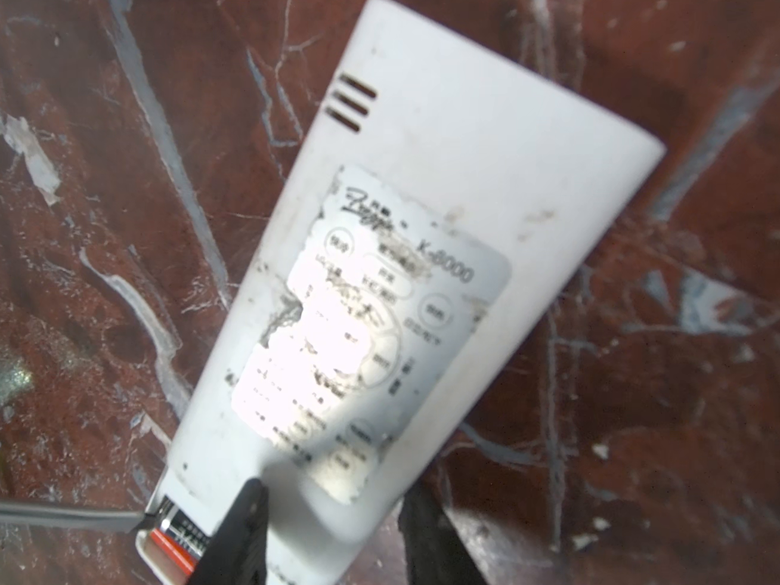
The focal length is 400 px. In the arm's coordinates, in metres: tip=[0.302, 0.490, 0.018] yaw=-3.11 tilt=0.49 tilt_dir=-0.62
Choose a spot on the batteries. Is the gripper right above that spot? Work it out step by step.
Batteries: pixel (179, 536)
Spot straight below the gripper: (325, 497)
Offset right in the image ~ -0.043 m
Offset up in the image ~ -0.021 m
Image right, in the arm's axes = (cos(yaw), sin(yaw)) = (cos(-3.11), sin(-3.11)) = (-1.000, -0.032)
Image up, in the arm's axes = (-sin(yaw), cos(yaw)) = (0.032, -1.000)
Move = offset right * image right + offset up * image up = -0.043 * (-1.000, -0.032) + (-0.021) * (0.032, -1.000) = (0.042, 0.022) m
Goal = tip + move = (0.302, 0.490) + (0.042, 0.022) = (0.344, 0.512) m
Distance to move = sqrt(0.042**2 + 0.022**2) = 0.047 m
Lined up (within 0.02 m)? 0.047 >= 0.02, so no
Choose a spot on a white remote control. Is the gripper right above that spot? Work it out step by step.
White remote control: pixel (442, 203)
Spot straight below the gripper: (325, 497)
Offset right in the image ~ 0.024 m
Offset up in the image ~ 0.064 m
Image right, in the arm's axes = (cos(yaw), sin(yaw)) = (cos(-3.11), sin(-3.11)) = (-1.000, -0.032)
Image up, in the arm's axes = (-sin(yaw), cos(yaw)) = (0.032, -1.000)
Move = offset right * image right + offset up * image up = 0.024 * (-1.000, -0.032) + 0.064 * (0.032, -1.000) = (-0.022, -0.065) m
Goal = tip + move = (0.302, 0.490) + (-0.022, -0.065) = (0.280, 0.425) m
Distance to move = sqrt((-0.022)**2 + (-0.065)**2) = 0.069 m
Lined up (within 0.02 m)? 0.069 >= 0.02, so no
